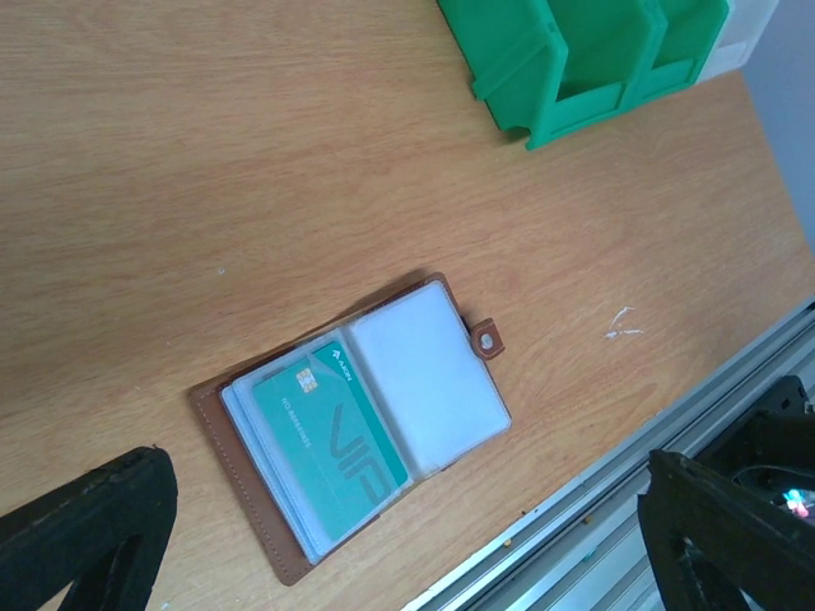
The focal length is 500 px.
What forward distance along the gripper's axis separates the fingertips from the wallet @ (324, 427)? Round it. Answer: 13cm
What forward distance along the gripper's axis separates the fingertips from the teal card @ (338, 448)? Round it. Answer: 12cm
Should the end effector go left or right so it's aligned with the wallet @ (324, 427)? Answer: left
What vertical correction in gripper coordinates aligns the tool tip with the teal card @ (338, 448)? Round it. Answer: 10cm down
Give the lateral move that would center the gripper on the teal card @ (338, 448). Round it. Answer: 4cm left
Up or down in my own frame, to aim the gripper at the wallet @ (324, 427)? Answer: down
